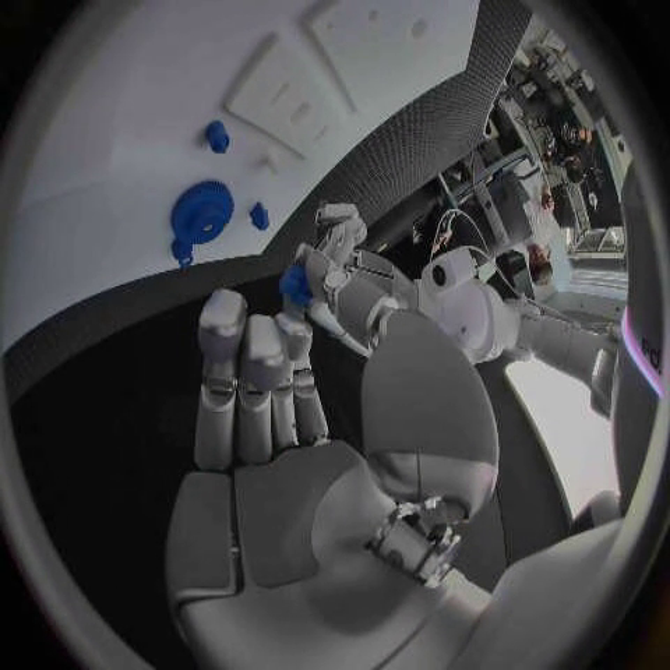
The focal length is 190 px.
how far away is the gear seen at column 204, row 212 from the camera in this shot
12.7 centimeters.
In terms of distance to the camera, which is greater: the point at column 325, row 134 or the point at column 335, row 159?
The point at column 335, row 159.
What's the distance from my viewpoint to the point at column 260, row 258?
33.6 centimeters.
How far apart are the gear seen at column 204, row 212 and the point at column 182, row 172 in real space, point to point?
3.6 centimeters.
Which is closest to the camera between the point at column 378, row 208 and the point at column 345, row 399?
The point at column 378, row 208.
